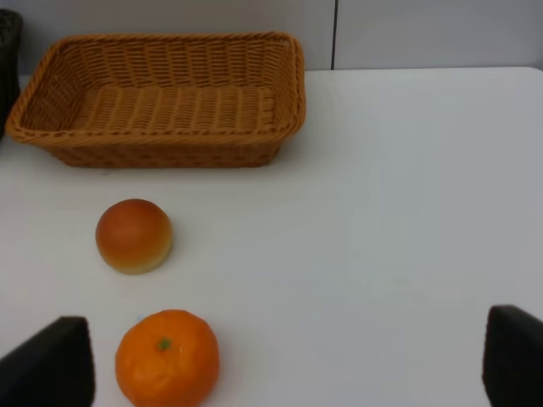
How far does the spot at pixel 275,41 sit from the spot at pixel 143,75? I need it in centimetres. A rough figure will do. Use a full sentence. A string stretched from the spot at pixel 143,75 to the spot at pixel 275,41 would measure 17 centimetres.
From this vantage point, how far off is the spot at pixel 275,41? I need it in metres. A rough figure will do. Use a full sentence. Along the camera's viewing axis, the spot at pixel 275,41 is 0.60 metres out.
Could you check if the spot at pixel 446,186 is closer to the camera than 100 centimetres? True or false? True
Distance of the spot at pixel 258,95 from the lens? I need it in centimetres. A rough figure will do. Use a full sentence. The z-distance from the camera to the spot at pixel 258,95 is 63 centimetres.
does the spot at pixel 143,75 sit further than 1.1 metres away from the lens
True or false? False
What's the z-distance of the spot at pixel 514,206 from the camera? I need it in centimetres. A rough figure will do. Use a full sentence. The distance from the camera to the spot at pixel 514,206 is 50 centimetres.
